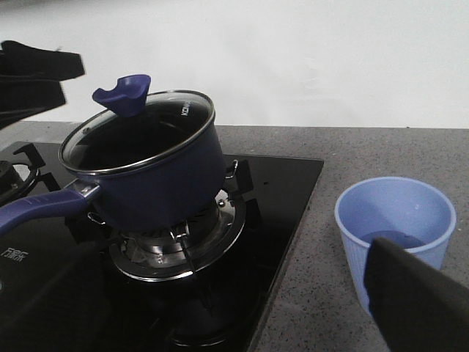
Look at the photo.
Query: Would the purple-blue dished knob go between two walls 8 cm apart?
A: Yes B: No
Result: A: Yes
Query: Give the depth of the purple-blue dished knob relative to the camera.
A: 5.4 cm B: 36.2 cm C: 19.2 cm D: 10.2 cm
Result: B: 36.2 cm
Query: Estimate the real-world distance between the purple-blue dished knob at pixel (126, 100) and the pot at pixel (143, 159).
A: 7.5 cm B: 3.6 cm
Result: A: 7.5 cm
